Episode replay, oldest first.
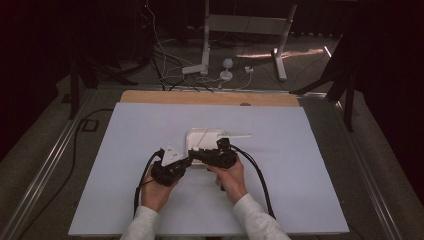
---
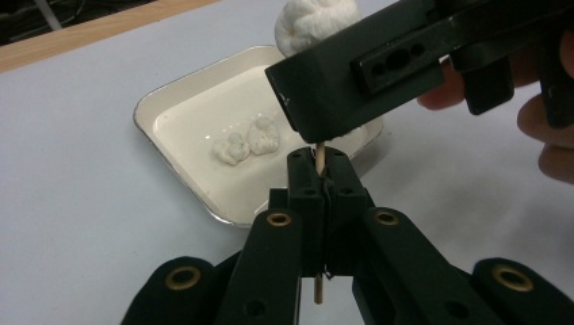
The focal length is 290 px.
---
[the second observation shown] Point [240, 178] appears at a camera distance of 20 centimetres.
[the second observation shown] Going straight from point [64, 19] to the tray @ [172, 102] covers 172 centimetres.
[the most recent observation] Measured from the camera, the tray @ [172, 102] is 24 centimetres away.
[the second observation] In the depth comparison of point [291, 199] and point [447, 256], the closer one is point [291, 199].
